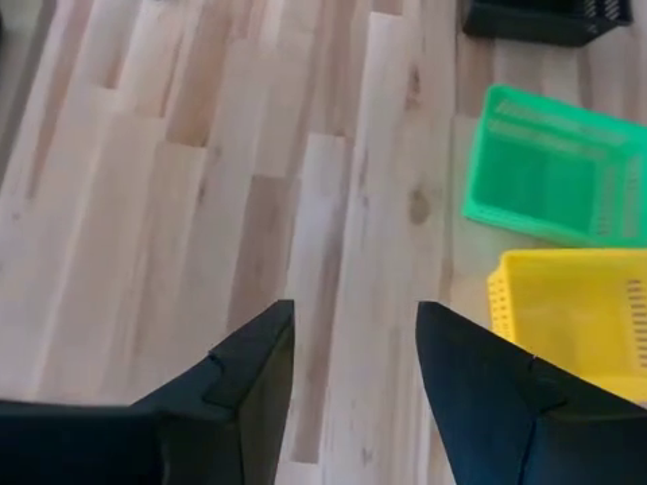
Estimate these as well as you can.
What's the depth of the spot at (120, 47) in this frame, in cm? Relative to the camera, the spot at (120, 47) sits at a depth of 41.1 cm.
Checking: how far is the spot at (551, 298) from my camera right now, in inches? In camera coordinates, the spot at (551, 298) has a depth of 15.2 in.
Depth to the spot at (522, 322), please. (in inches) The distance between the lens and the spot at (522, 322) is 14.9 in.
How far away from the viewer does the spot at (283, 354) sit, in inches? The depth of the spot at (283, 354) is 3.3 in.
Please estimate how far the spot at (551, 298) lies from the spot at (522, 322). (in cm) The distance from the spot at (551, 298) to the spot at (522, 322) is 3.7 cm.
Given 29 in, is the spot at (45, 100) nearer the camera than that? yes
